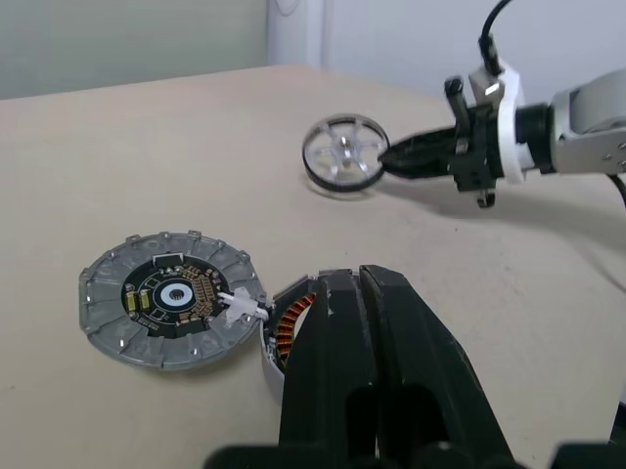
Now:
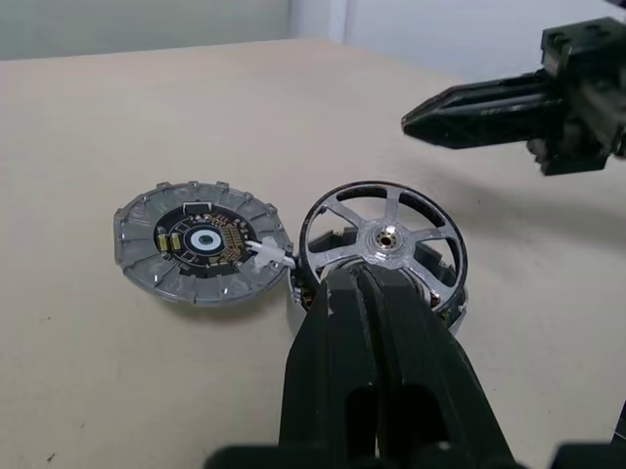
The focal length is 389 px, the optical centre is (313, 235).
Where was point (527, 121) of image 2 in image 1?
moved
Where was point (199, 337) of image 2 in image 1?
[169, 401]
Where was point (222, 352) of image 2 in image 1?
[193, 416]
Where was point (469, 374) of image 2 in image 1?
on the gripper
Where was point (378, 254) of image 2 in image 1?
hidden
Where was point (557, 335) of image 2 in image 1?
[539, 369]
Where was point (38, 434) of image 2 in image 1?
out of view
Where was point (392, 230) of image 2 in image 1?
hidden
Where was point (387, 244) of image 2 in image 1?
hidden
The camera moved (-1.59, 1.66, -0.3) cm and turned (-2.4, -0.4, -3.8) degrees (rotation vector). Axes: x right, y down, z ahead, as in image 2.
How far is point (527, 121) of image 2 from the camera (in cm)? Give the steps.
In image 1: it moved, so can't triangulate
Estimated depth ≈ 19.1 cm
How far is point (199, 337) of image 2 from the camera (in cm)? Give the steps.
In image 1: (169, 401)
Lens distortion: small
Without the rotation = (169, 401) rotated by (2.4, 0.4, 3.8) degrees = (164, 372)
Parallax in x = 164 − 199 = -35 px
Pixels from centre = 164 − 313 = -149 px
Depth = (focal length × move right − pixels from centre × move ahead) / parallax = (389 × (-1.59) − (-149) × (-0.3)) / (-35) = (-618.51 − 44.7) / (-35) = -663.21 / (-35) = 18.9 cm
